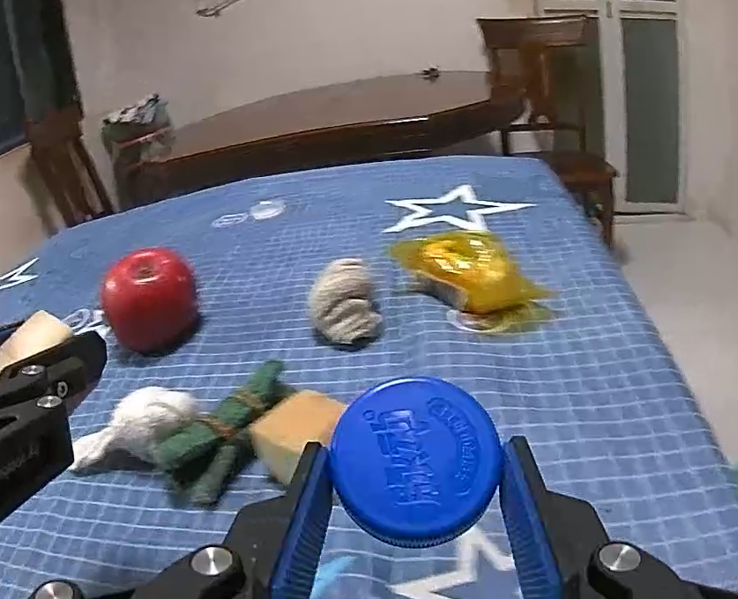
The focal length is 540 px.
Depth order question: does the point at 420,139 come after the blue bottle cap at 415,461 going away from the camera?
A: No
B: Yes
=> B
Depth order question: does the point at 628,90 come after the point at 142,478 going away from the camera?
A: Yes
B: No
=> A
Depth order question: does the point at 393,225 come after the point at 710,401 going away from the camera?
A: Yes
B: No
=> B
Depth order question: does the point at 340,91 come after the point at 0,478 going away from the camera?
A: No
B: Yes
=> B
